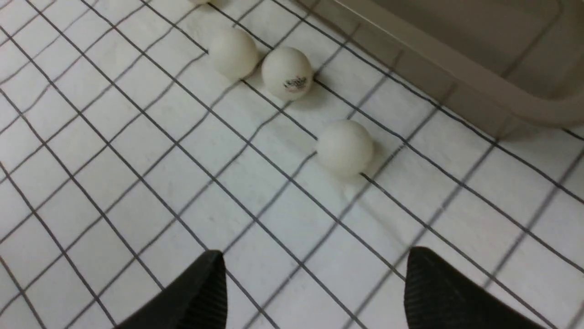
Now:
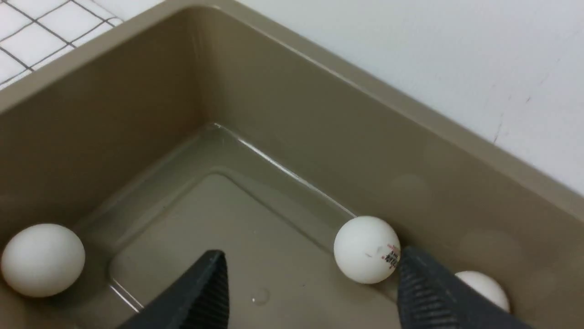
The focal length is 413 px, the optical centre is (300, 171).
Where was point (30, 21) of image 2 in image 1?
out of view
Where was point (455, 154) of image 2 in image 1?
out of view
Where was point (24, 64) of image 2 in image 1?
out of view
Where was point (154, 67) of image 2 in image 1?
out of view
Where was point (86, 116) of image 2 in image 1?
out of view
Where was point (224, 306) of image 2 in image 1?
on the gripper
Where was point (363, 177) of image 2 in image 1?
out of view
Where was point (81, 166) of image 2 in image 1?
out of view
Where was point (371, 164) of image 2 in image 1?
out of view
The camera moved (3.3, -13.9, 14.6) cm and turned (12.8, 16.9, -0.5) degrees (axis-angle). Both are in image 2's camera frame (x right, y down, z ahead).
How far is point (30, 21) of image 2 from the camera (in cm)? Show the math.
Same point in image 1: out of view, so can't triangulate
Estimated depth ≈ 39.2 cm
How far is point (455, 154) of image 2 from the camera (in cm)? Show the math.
Same point in image 1: out of view, so can't triangulate
Estimated depth ≈ 22.0 cm
